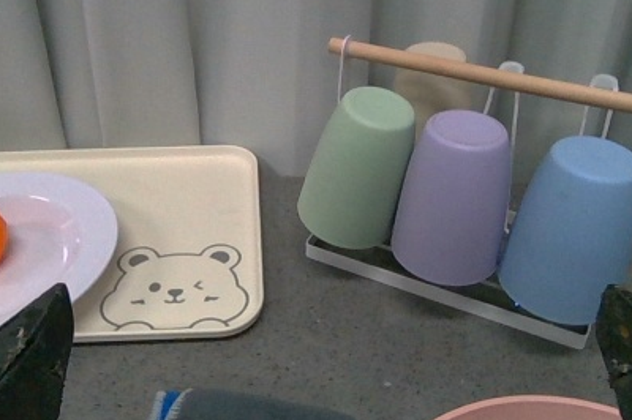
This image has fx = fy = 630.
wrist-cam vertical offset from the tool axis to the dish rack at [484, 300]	down: 26 cm
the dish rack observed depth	48 cm
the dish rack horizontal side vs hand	right
